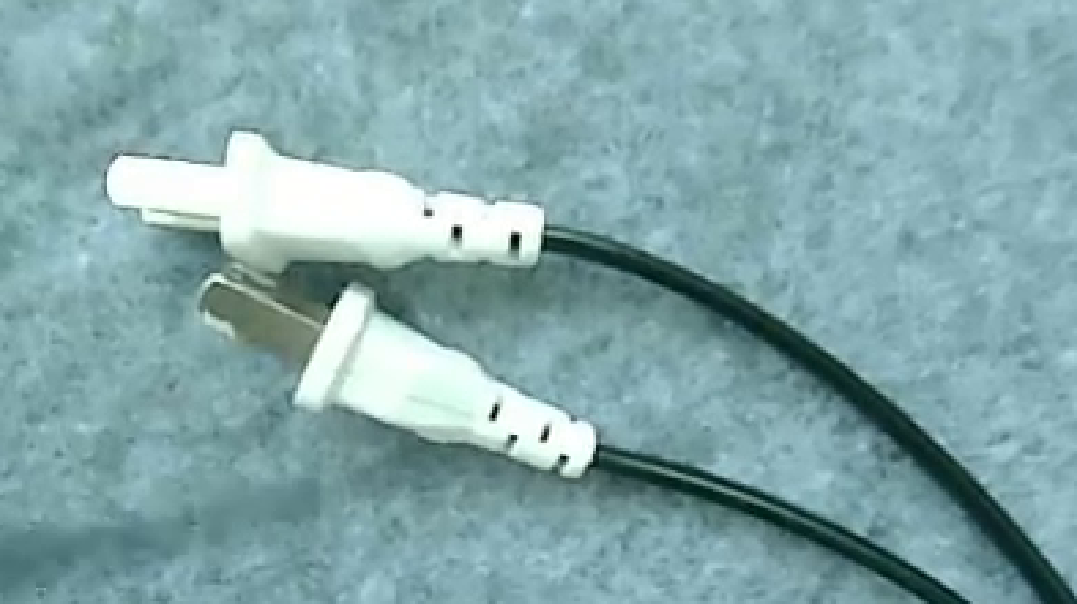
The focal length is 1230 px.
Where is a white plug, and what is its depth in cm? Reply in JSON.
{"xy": [277, 206], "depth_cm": 14.4}
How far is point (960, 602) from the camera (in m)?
0.156
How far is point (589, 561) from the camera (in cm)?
16.5
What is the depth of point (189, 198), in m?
0.145
